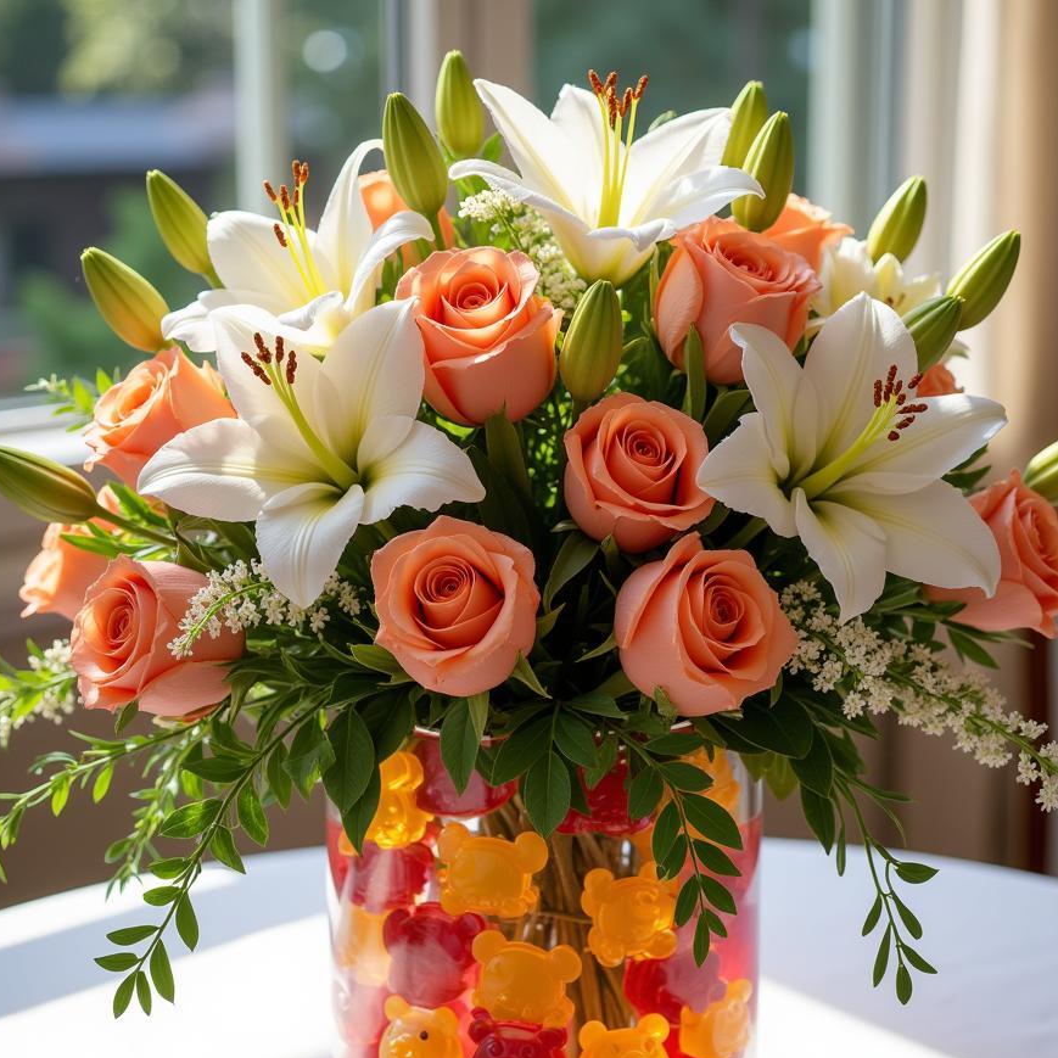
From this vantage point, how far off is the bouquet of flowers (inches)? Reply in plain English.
Looking through the camera, the bouquet of flowers is about 38.8 inches away.
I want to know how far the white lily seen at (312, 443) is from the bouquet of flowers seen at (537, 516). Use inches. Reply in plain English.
Going straight from the white lily seen at (312, 443) to the bouquet of flowers seen at (537, 516) covers 3.8 inches.
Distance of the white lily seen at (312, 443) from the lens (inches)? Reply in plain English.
Measured from the camera, the white lily seen at (312, 443) is 37.2 inches away.
